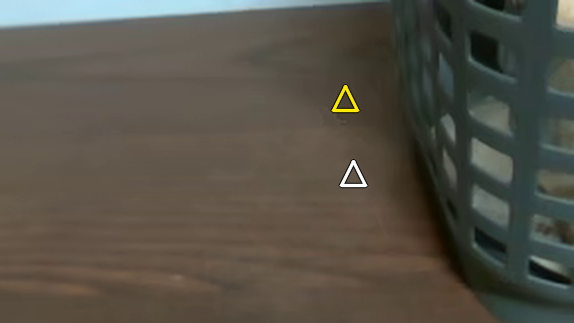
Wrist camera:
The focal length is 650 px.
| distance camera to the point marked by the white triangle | 401 mm |
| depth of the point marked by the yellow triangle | 474 mm |
